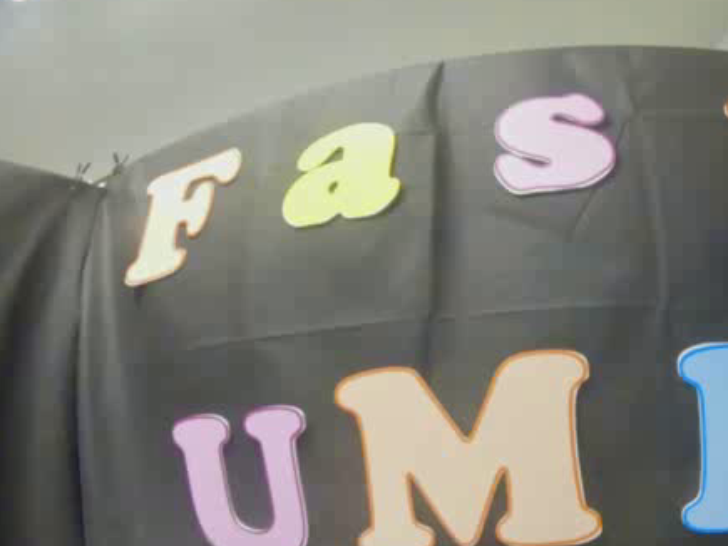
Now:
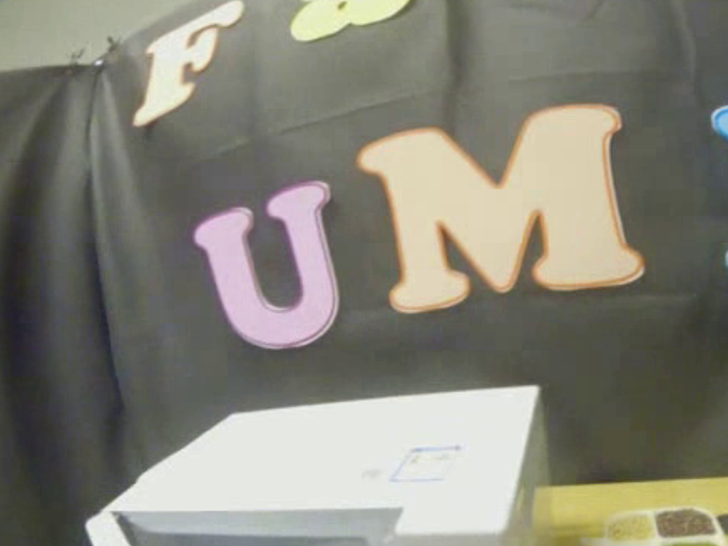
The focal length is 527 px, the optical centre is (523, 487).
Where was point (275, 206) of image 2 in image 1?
[251, 424]
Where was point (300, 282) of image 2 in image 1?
[272, 506]
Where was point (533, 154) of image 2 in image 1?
[501, 407]
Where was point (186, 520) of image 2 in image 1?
out of view
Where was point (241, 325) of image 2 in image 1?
[214, 537]
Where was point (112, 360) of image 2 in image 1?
[87, 533]
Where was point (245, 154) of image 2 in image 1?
[227, 352]
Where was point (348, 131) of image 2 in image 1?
[328, 351]
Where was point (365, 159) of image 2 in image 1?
[341, 393]
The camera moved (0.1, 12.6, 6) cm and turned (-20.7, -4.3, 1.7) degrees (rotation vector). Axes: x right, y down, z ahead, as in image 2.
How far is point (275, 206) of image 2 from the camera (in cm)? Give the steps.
In image 1: (251, 424)
Lens distortion: too large to triangulate
Depth by eye ≈ 66.2 cm
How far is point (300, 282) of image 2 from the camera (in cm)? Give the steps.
In image 1: (272, 506)
Lens distortion: too large to triangulate
Depth by eye ≈ 73.8 cm
